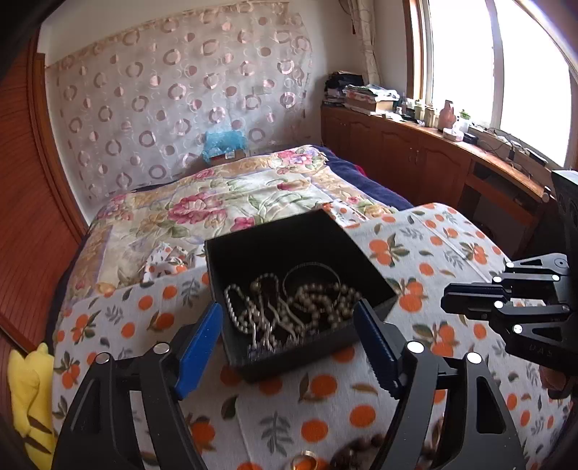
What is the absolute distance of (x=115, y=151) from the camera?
4.283 ft

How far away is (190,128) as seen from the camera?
1539 mm

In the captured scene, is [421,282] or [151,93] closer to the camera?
[421,282]

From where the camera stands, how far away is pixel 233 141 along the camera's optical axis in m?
1.694

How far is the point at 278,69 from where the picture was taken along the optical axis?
145.8 centimetres

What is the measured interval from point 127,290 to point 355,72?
7.687 feet

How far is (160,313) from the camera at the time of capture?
20.6 centimetres

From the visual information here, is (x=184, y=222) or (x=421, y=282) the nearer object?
(x=421, y=282)

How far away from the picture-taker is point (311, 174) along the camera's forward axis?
3.602ft

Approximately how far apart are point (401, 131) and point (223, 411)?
158.8 centimetres

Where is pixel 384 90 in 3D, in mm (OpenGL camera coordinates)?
(723, 1170, -1264)

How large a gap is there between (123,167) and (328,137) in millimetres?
1906

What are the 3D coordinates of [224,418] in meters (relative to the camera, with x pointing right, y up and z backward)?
(-0.051, -0.137, -0.132)

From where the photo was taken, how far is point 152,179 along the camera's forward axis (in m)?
1.621

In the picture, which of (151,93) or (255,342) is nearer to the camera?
(255,342)

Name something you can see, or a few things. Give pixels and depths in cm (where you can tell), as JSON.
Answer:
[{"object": "black open box", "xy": [300, 246], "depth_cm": 23.9}, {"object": "yellow plush toy", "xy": [25, 398]}, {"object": "floral quilt", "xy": [217, 203], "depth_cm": 93.2}, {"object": "gold ring", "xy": [305, 463]}, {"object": "thin bangle", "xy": [311, 269]}]

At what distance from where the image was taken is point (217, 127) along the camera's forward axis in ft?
5.383

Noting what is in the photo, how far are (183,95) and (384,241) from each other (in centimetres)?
186.4
